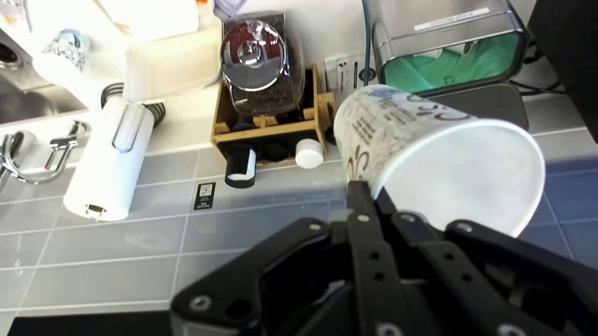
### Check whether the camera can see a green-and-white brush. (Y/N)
N

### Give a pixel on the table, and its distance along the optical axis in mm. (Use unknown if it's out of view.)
[333, 33], 784 mm

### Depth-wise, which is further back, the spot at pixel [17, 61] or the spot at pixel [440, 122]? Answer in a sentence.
Of the pair the spot at pixel [17, 61] and the spot at pixel [440, 122], the one farther out is the spot at pixel [17, 61].

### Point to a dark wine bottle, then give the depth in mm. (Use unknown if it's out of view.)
unknown

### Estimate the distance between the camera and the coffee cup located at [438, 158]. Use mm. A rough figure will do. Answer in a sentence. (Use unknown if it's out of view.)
The z-distance from the camera to the coffee cup located at [438, 158] is 210 mm.

